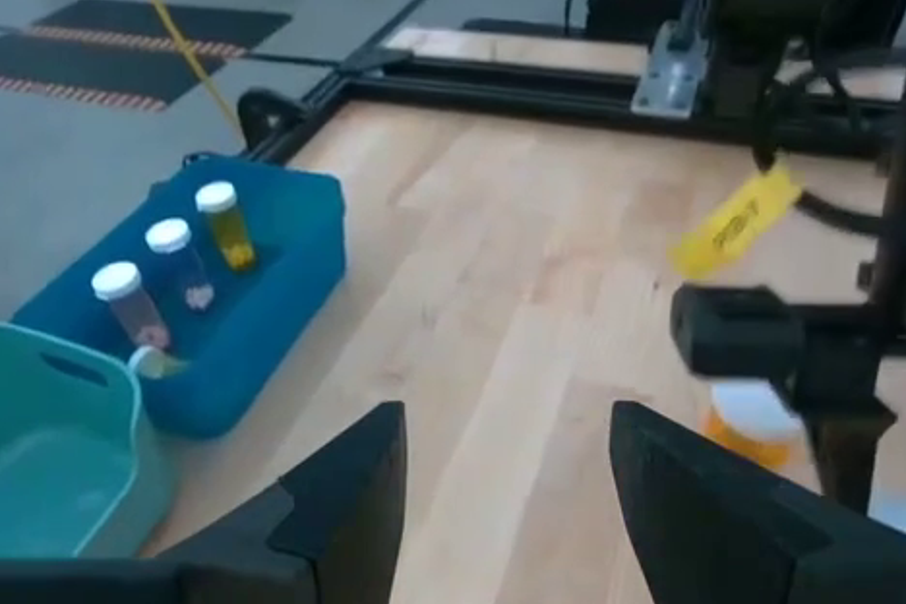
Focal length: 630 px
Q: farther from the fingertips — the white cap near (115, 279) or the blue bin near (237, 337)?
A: the white cap
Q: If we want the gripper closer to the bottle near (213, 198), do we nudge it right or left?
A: left
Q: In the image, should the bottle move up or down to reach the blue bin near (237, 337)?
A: down
